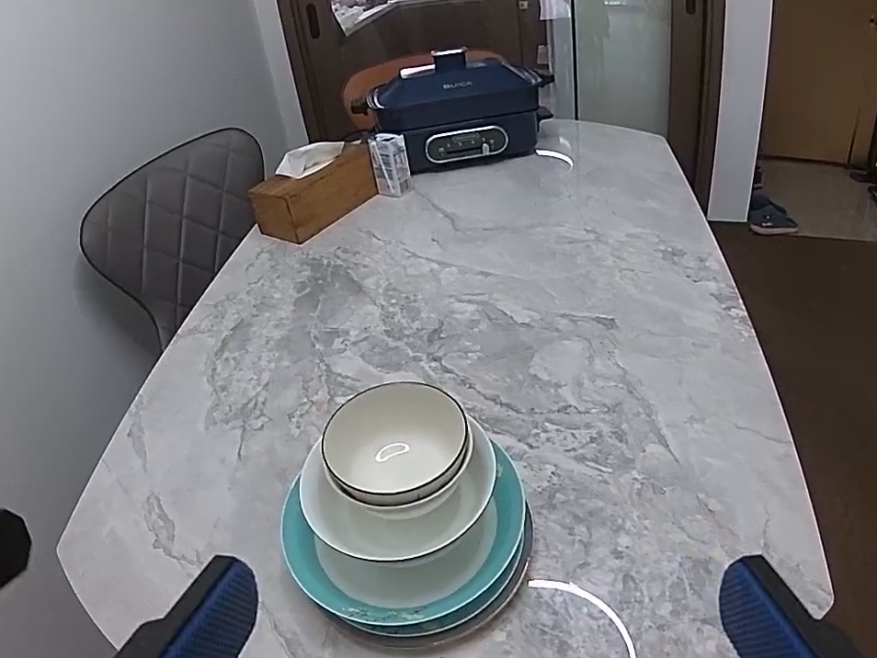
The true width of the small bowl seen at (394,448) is 114 mm.
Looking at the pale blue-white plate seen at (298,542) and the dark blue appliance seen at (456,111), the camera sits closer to the pale blue-white plate.
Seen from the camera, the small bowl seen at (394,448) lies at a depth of 432 mm.
